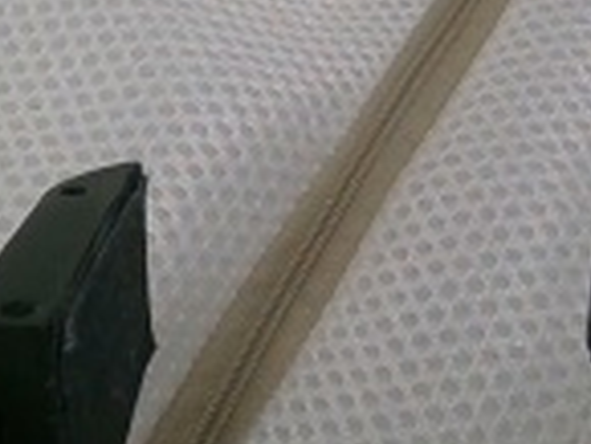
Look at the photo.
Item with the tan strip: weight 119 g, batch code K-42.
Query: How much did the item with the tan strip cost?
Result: The photo can't show its price
Query: i need the depth for the zipper at (381, 189)
(Unit: inches)
Result: ~6.4 inches
Query: What is the distance between the camera and the point at (140, 421), in inches?
Result: ~5.6 inches
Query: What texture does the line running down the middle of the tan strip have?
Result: Finely ridged
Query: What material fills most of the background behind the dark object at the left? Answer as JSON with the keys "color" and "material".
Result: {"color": "white", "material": "mesh fabric"}
Query: For my depth test, please say which of the point at (544, 10) and the point at (160, 266) is the farther object.
Result: the point at (544, 10)
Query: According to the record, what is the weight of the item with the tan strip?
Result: 119 g
